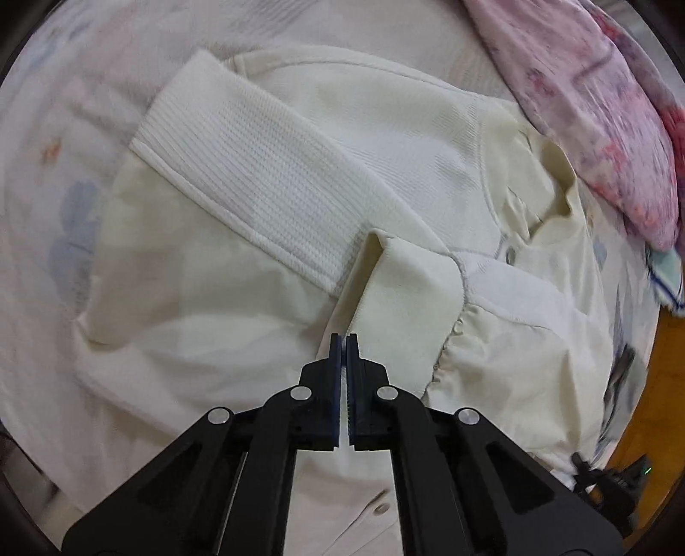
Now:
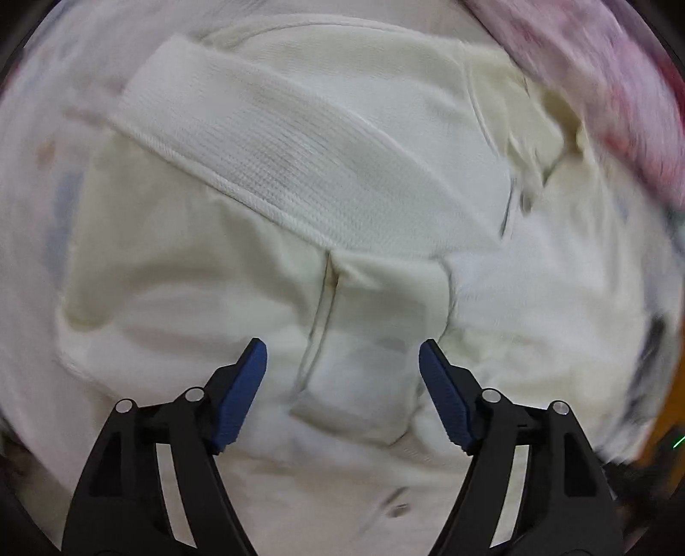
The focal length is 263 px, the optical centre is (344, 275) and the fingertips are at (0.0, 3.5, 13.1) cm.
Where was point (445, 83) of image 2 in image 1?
[457, 139]
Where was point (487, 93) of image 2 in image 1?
[493, 152]
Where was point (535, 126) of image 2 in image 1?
[529, 185]
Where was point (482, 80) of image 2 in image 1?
[491, 138]
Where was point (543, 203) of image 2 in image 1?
[527, 254]
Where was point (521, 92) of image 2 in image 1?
[523, 150]
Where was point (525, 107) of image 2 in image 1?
[523, 165]
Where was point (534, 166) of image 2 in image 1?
[524, 223]
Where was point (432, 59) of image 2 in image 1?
[447, 112]
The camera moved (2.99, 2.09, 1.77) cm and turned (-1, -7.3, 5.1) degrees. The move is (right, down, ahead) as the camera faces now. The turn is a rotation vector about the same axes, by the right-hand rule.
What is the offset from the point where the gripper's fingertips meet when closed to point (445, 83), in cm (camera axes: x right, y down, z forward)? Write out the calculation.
Match in image 1: (457, 139)
Lens distortion: too large to triangulate
Depth by eye ≈ 14.2 cm
Right of the camera ≈ 7.3 cm
Down from the camera ≈ -13.9 cm
From the fingertips = (right, down, depth) - fingertips = (7.3, -13.9, 14.2) - (0.0, 3.5, 13.1) = (7.3, -17.4, 1.1) cm
Between the fingers? no
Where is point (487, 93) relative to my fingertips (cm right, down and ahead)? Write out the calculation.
Match in image 1: (493, 152)
Lens distortion: too large to triangulate
Depth by eye ≈ 14.9 cm
Right of the camera ≈ 11.4 cm
Down from the camera ≈ -14.6 cm
From the fingertips = (right, down, depth) - fingertips = (11.4, -14.6, 14.9) - (0.0, 3.5, 13.1) = (11.4, -18.1, 1.8) cm
Between the fingers? no
